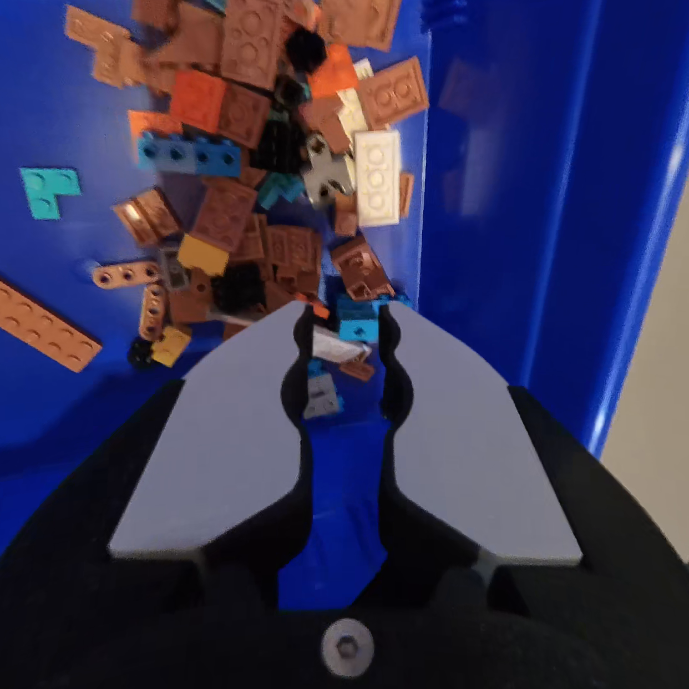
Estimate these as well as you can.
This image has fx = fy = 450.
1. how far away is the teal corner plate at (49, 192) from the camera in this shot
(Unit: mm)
Roughly 148 mm
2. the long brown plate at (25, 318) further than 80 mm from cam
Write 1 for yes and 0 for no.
1
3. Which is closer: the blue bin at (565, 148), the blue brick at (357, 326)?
The blue bin
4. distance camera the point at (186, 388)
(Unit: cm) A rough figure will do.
Roughly 9 cm
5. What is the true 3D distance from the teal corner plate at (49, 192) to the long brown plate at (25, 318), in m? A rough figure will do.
Roughly 0.05 m
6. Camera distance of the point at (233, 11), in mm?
Roughly 129 mm
